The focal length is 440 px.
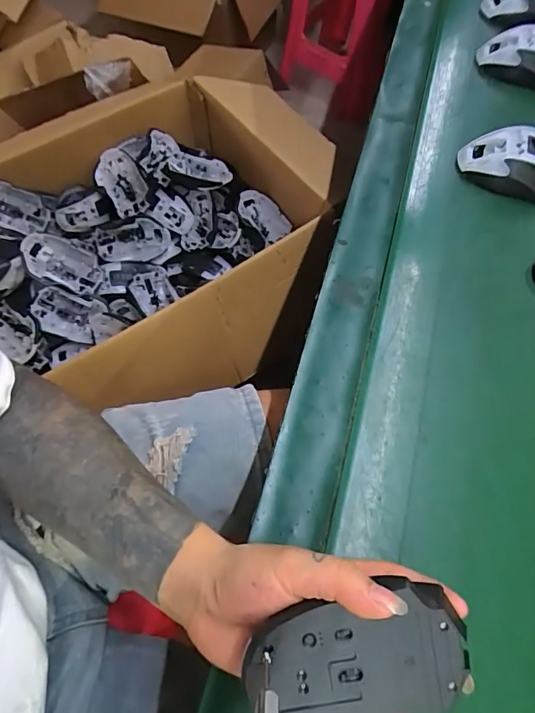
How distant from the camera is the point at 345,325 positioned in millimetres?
381

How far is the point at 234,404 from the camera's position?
42.9cm

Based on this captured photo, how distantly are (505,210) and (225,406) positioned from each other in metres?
0.354

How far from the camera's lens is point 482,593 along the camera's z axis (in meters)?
0.301

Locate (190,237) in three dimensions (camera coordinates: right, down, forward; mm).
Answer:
(-129, -200, 723)

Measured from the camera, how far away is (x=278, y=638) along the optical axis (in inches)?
8.93

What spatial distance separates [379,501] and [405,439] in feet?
0.174

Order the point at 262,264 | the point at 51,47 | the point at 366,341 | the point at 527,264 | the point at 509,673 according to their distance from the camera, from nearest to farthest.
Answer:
the point at 509,673, the point at 366,341, the point at 527,264, the point at 262,264, the point at 51,47

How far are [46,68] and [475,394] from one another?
1.167m

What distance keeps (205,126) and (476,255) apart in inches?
20.98

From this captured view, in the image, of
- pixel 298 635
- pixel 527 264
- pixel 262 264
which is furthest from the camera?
pixel 262 264

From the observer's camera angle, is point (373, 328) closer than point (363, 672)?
No

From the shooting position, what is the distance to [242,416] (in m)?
0.418

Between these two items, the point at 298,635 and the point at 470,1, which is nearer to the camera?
the point at 298,635

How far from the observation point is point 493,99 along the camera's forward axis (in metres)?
0.529

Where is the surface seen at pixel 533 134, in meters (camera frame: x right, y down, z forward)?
(0.272, -0.228, 0.442)

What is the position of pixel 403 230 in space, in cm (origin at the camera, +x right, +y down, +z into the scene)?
(13.4, -12.5, 42.8)

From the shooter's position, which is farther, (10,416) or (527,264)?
(527,264)

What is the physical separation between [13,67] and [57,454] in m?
1.127

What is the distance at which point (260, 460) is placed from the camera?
402mm

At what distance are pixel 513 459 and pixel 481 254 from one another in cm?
19.8

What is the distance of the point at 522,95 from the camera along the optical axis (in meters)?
0.530

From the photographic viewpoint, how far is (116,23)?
117.6cm
